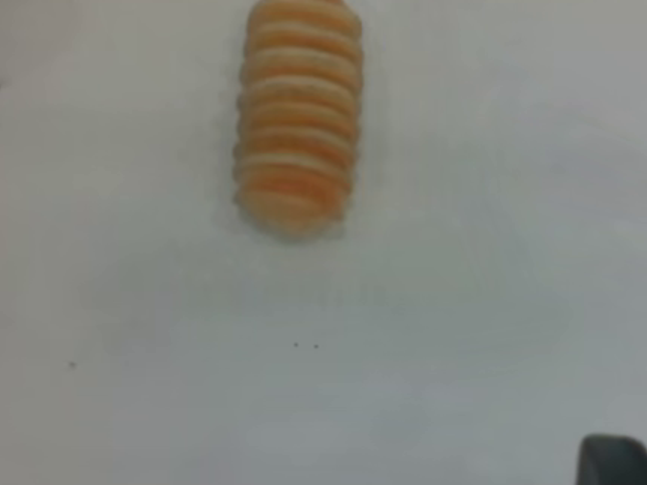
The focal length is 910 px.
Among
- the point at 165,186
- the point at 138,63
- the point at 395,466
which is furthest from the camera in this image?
the point at 138,63

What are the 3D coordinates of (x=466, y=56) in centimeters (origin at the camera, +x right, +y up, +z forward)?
(8.1, 10.6, 52.1)

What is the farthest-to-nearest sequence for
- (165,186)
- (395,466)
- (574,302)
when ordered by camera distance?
1. (165,186)
2. (574,302)
3. (395,466)

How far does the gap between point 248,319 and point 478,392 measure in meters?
0.12

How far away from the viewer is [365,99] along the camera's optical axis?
508 millimetres

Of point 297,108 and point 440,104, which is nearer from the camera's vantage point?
point 297,108

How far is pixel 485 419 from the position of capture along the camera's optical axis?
42.0 cm

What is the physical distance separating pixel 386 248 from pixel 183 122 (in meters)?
0.13

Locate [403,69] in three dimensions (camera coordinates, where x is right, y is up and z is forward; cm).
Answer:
(4.5, 9.7, 51.7)

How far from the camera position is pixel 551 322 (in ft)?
1.45

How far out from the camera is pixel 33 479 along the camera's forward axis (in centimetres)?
41.2

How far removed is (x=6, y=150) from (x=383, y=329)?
22.3cm

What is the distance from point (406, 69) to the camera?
517 millimetres

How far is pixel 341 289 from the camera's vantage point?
454 mm

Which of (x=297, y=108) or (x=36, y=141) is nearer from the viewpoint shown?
(x=297, y=108)

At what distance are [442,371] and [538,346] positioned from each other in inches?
1.92

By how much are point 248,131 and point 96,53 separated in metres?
0.12

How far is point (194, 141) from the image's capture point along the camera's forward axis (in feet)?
1.63

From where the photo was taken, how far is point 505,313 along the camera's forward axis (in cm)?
44.6

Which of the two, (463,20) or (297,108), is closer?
(297,108)

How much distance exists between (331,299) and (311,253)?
0.03 m

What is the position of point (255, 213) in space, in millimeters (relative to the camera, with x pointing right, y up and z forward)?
(-33, 14, 452)

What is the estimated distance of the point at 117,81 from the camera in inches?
20.32
